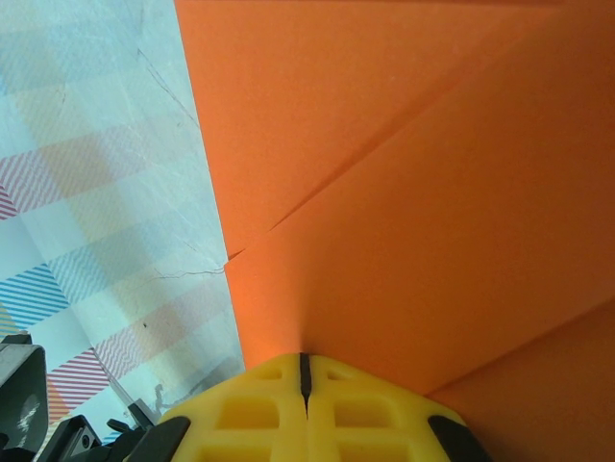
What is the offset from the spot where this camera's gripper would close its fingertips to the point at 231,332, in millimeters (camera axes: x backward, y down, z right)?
(-34, -1, -26)

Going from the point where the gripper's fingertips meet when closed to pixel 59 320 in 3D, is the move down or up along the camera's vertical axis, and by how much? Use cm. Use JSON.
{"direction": "down", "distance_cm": 11.7}

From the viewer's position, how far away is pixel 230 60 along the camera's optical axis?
0.065 meters

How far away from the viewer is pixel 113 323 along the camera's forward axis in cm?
32.2

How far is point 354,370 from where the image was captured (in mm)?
80

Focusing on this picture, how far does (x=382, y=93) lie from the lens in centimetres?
4.8

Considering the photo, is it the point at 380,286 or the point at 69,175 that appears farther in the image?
the point at 69,175

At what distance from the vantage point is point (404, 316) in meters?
0.062

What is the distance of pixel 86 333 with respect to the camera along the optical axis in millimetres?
611

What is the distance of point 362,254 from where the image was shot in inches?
2.45

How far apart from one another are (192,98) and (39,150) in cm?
20.2

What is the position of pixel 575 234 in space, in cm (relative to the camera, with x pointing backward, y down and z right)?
(-4.0, 0.0, 2.9)

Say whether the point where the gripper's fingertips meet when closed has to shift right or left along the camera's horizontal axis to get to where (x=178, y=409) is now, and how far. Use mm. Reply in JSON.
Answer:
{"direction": "left", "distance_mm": 24}

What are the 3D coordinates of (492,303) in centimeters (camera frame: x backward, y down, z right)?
(-5.0, 0.9, 2.5)

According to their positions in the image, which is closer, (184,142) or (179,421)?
(179,421)

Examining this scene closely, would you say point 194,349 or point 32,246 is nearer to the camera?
point 194,349

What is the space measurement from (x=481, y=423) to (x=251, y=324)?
0.060 metres

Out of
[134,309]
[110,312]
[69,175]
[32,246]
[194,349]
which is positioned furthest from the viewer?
[32,246]

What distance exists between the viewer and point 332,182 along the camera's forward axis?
0.060 m

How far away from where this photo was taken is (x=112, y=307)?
289 millimetres

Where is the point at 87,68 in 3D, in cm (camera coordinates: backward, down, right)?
(-11.7, -5.1, -6.7)

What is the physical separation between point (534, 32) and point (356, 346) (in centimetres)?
5.8

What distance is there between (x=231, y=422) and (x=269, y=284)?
0.029m

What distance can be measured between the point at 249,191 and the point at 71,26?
85 mm

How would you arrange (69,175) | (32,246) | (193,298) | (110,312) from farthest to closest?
(32,246) > (110,312) > (69,175) > (193,298)

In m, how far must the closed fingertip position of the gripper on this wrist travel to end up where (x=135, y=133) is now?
0.085

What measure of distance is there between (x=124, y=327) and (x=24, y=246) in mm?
449
